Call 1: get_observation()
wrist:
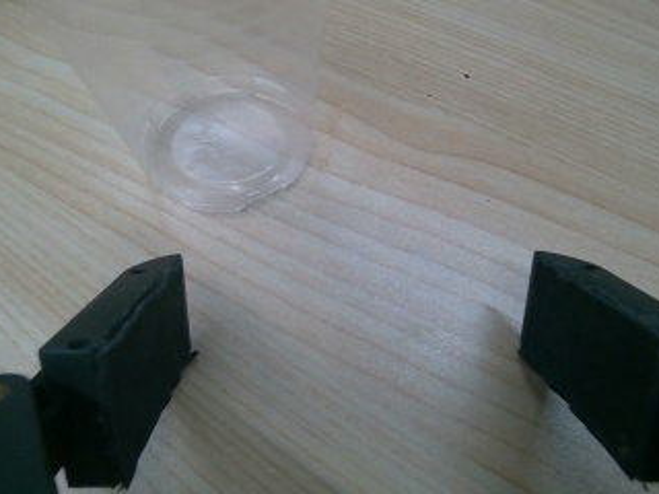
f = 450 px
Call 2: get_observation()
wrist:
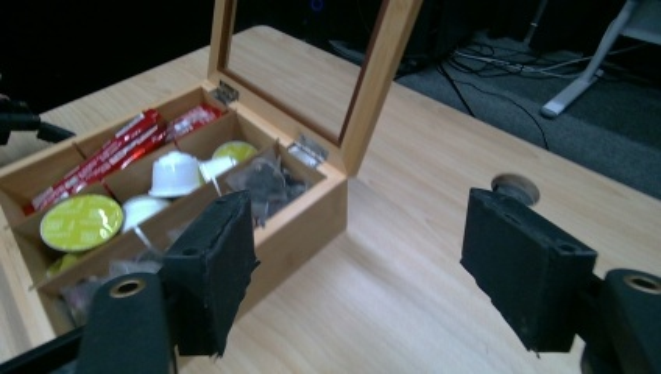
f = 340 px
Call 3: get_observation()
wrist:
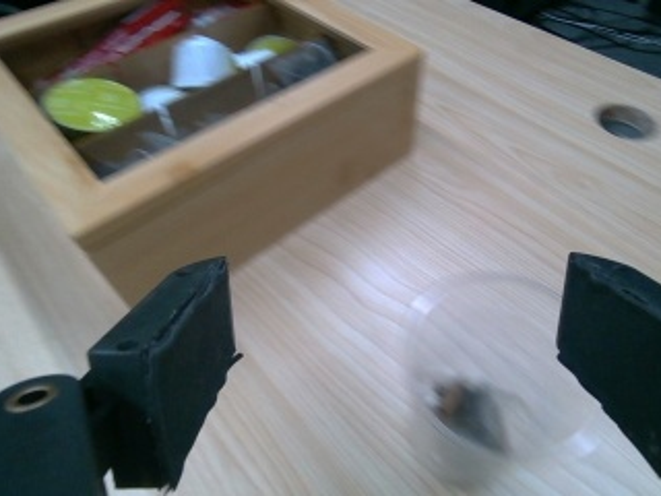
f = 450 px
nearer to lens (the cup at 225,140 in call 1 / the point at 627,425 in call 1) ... the point at 627,425 in call 1
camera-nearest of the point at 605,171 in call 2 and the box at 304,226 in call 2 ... the box at 304,226 in call 2
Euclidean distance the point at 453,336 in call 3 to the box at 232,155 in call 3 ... 16 centimeters
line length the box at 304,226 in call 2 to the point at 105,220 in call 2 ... 16 centimeters
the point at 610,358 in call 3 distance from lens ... 8 centimeters
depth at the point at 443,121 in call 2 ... 45 centimeters
